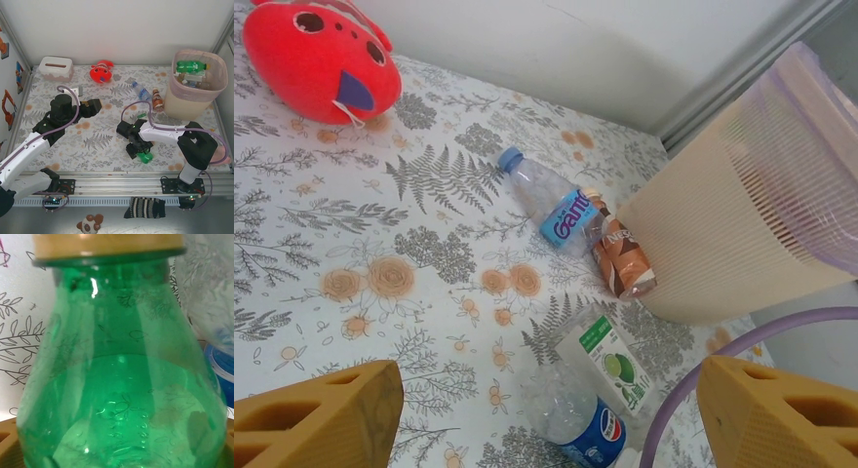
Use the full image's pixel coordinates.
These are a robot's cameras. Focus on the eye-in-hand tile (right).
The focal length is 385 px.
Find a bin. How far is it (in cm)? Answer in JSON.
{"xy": [720, 243], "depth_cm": 42.9}
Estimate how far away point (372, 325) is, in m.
0.32
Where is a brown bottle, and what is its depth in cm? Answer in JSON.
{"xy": [618, 255], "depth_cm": 47.6}
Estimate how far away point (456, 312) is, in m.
0.37
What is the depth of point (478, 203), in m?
0.46
